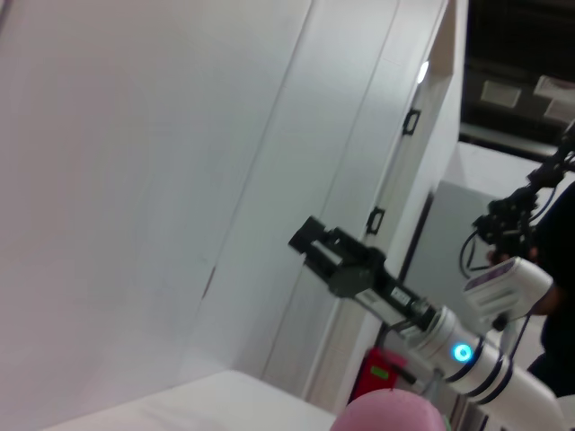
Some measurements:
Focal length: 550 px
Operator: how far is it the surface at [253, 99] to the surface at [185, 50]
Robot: 15.9 cm
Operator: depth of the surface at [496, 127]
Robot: 335.2 cm
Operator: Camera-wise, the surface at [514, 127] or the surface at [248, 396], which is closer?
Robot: the surface at [248, 396]
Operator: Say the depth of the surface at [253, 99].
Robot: 64.8 cm
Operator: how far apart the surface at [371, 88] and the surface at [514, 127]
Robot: 259.6 cm
